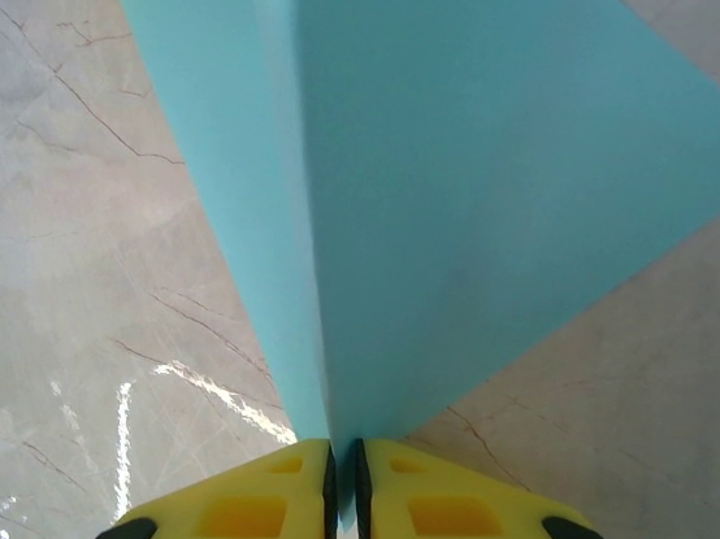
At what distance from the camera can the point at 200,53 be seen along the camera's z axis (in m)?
0.090

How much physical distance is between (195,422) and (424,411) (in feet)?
0.201

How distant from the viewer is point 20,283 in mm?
143

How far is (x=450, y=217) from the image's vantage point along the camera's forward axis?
0.075 m

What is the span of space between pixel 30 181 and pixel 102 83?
4.1 centimetres

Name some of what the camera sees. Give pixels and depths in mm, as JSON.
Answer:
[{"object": "paper", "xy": [476, 192], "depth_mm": 72}]

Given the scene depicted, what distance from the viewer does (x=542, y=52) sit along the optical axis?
0.211ft

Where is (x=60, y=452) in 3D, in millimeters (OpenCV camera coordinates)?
(-95, 58, 157)

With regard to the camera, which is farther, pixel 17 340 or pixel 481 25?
pixel 17 340

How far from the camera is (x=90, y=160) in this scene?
11.4 cm

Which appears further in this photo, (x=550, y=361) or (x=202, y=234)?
(x=202, y=234)

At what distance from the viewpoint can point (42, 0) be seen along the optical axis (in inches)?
4.26

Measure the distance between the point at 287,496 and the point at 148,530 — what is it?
1.8 centimetres

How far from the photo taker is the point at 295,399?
0.334 ft

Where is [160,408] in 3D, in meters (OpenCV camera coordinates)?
(-0.050, 0.035, 0.125)

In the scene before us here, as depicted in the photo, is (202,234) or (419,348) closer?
(419,348)

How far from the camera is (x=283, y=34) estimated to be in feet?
0.255

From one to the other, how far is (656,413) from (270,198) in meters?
0.068
